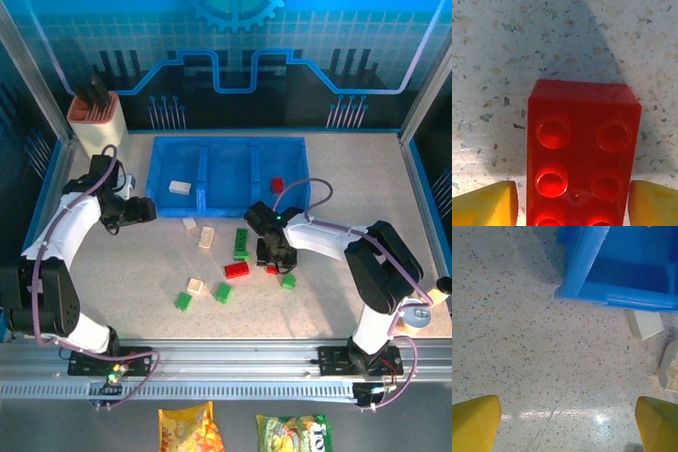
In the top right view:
[INFO] claw tip to the red lego located at (582, 162) distance: 0.9 inches.
